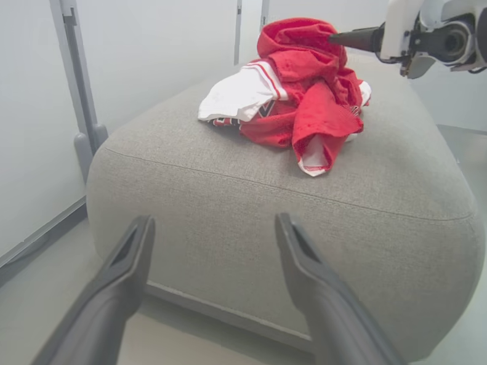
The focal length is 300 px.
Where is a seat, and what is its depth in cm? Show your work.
Pixel: (258, 212)
Edges: (98, 150), (483, 228)
Apparent size = sqrt((483 - 98)^2 + (228 - 150)^2) = 393 px
Real size ≈ 50.0 cm
Distance from the camera = focal length * real size / apparent size = 300 * 50.0 / 393 = 38.2 cm
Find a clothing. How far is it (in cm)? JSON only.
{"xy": [306, 88], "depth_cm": 37.5}
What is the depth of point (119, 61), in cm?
79.9
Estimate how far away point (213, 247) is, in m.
0.399
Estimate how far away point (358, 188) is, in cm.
34.1
